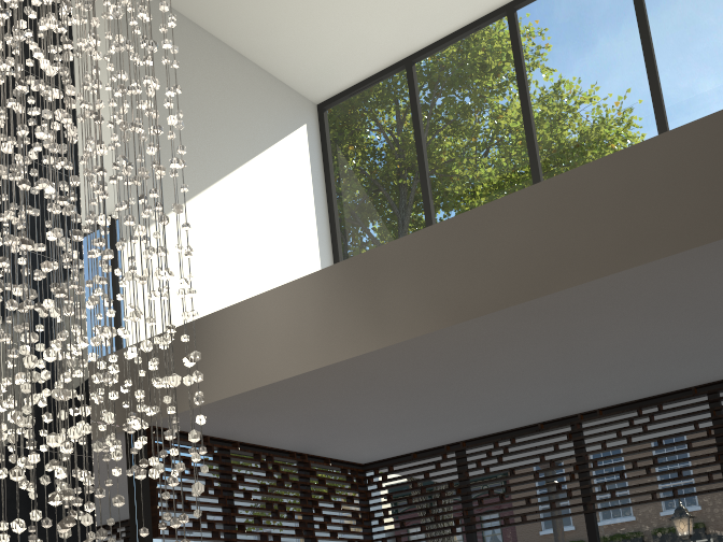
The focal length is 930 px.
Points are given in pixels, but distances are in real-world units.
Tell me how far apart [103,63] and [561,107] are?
312 centimetres

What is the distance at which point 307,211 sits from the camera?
300 inches

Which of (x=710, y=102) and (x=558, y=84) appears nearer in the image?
(x=710, y=102)

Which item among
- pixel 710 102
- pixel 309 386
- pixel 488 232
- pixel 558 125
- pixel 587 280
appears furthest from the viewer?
pixel 558 125

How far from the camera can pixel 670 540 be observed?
564 centimetres

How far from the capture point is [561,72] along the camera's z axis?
23.1 feet

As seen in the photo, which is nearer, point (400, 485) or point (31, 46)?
point (31, 46)

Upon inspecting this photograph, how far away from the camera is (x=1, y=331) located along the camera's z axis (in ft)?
11.9

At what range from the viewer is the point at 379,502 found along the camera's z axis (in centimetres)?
678

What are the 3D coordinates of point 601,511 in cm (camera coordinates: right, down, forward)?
(155, 153, 589)

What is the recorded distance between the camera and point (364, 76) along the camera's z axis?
8.00m

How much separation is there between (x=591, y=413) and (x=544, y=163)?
1831mm

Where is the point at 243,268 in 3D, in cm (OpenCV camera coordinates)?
(-84, -1, 667)

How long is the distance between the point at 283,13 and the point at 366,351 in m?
3.54

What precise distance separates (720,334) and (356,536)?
10.3 ft

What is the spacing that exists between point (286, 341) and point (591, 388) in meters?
1.94

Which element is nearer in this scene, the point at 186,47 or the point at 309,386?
the point at 309,386

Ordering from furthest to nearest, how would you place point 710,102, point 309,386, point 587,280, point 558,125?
point 558,125 > point 710,102 > point 309,386 > point 587,280

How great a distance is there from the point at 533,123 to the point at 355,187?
153cm

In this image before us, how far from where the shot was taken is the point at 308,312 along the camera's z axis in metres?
4.73

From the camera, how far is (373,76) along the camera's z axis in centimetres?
799

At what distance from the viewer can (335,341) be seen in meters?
4.58

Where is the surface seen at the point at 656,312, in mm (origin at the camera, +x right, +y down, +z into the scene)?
(1342, 202, 4385)
